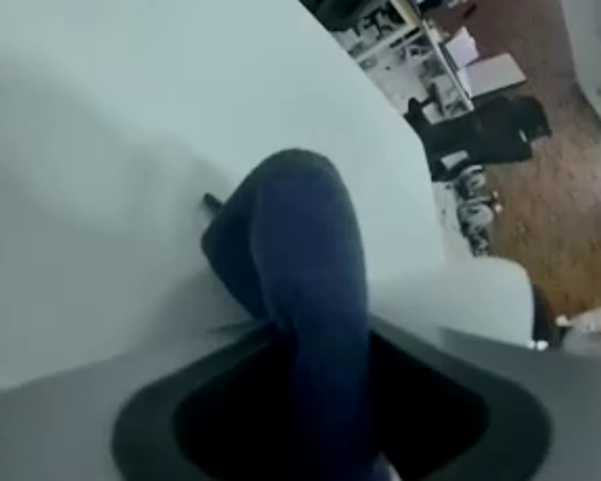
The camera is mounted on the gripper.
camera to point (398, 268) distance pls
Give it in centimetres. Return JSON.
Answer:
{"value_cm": 27.7}
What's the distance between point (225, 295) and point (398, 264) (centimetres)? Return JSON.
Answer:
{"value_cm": 18.6}
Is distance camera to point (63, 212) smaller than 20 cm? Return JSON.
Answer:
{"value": true}
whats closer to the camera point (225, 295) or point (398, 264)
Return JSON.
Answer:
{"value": "point (225, 295)"}
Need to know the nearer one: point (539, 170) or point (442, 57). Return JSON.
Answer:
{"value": "point (442, 57)"}
